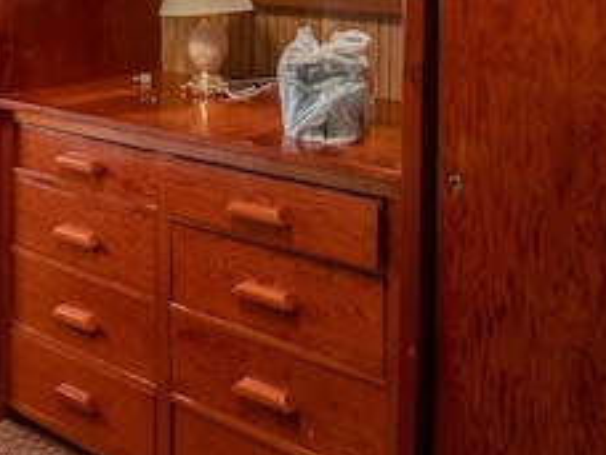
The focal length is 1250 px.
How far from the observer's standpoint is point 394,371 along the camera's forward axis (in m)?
2.05

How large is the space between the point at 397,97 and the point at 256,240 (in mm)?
644

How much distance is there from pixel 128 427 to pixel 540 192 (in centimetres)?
117

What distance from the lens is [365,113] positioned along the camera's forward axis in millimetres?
2296

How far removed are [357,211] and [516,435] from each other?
452 millimetres

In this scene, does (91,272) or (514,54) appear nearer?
(514,54)

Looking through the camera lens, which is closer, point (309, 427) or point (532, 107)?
point (532, 107)

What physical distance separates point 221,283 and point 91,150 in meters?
0.48

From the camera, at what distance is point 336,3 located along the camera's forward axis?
2817mm

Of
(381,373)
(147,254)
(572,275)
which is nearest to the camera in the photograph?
(572,275)

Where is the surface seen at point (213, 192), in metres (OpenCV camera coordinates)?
(-0.17, -0.06, 2.33)

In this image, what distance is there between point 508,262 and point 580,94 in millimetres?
259

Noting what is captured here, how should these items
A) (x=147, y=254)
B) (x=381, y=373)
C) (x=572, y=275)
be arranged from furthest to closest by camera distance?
(x=147, y=254), (x=381, y=373), (x=572, y=275)

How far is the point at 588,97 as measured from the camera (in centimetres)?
172

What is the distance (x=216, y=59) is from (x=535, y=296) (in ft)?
4.20

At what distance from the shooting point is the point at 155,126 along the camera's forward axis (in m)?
2.45

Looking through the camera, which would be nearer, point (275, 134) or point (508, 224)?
point (508, 224)

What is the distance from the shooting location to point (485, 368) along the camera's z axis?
74.1 inches

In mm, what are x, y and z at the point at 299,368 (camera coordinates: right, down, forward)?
(-8, 250, 2214)

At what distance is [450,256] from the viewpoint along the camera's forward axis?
6.24 ft

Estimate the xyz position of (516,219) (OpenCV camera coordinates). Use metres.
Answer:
(0.30, -0.01, 1.81)

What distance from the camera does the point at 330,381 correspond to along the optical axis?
7.10ft

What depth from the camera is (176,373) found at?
8.10 feet
